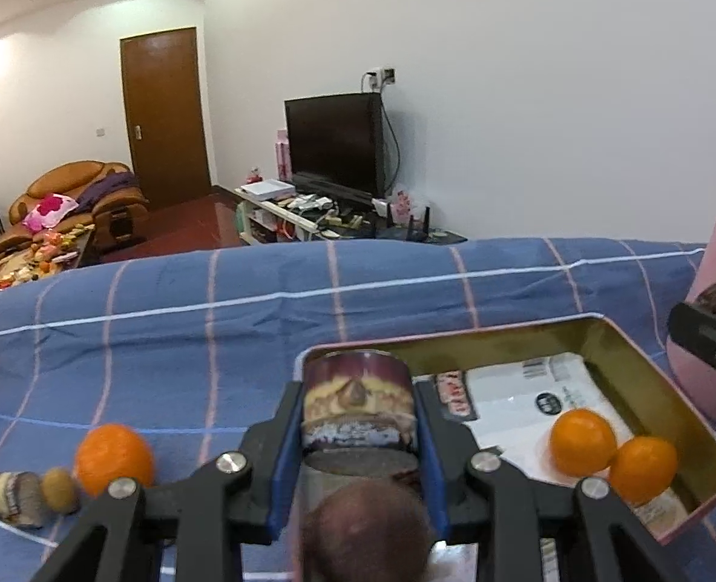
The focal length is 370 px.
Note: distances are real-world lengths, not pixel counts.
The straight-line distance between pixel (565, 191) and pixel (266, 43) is 2.3 meters.
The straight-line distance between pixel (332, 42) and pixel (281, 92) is 0.7 meters.
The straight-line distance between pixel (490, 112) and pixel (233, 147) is 2.8 meters.
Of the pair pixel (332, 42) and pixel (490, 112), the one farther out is pixel (332, 42).
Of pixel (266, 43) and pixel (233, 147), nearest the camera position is pixel (266, 43).
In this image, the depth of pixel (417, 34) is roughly 1.2 meters.
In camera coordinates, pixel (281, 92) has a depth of 2.2 meters.
